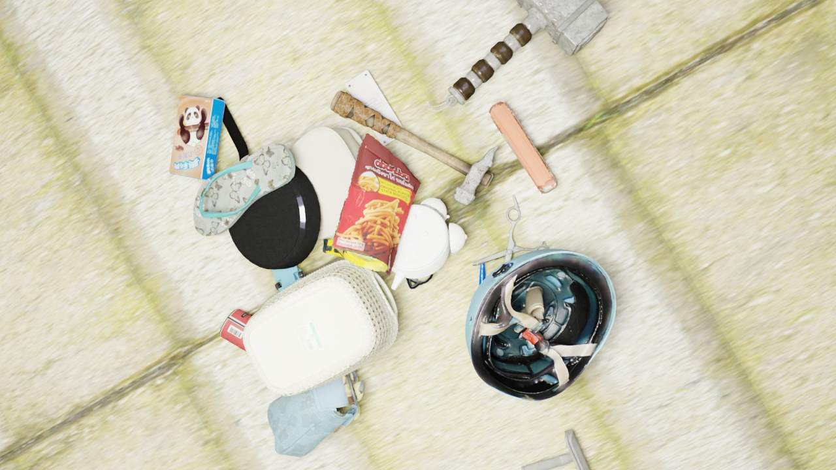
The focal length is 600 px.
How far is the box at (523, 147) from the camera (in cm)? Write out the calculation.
Opposite edges: (494, 104), (551, 190)
Actual size across the line of sight ≈ 18.3 cm
Apparent size = √((551 - 494)² + (190 - 104)²) = 103 px
Depth = focal length · actual size / apparent size = 600 · 18.3 / 103 = 106.6 cm
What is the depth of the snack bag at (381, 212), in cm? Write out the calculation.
Opposite edges: (393, 155), (357, 265)
Actual size across the line of sight ≈ 19.5 cm
Apparent size = √((393 - 357)² + (265 - 155)²) = 116 px
Depth = focal length · actual size / apparent size = 600 · 19.5 / 116 = 100.9 cm
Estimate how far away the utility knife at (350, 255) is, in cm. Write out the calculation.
Opposite edges: (323, 243), (387, 269)
Actual size across the line of sight ≈ 12.9 cm
Apparent size = √((387 - 323)² + (269 - 243)²) = 69 px
Depth = focal length · actual size / apparent size = 600 · 12.9 / 69 = 112.2 cm
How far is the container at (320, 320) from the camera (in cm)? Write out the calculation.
Opposite edges: (253, 364), (390, 290)
Actual size across the line of sight ≈ 25.8 cm
Apparent size = √((390 - 253)² + (364 - 290)²) = 156 px
Depth = focal length · actual size / apparent size = 600 · 25.8 / 156 = 99.2 cm
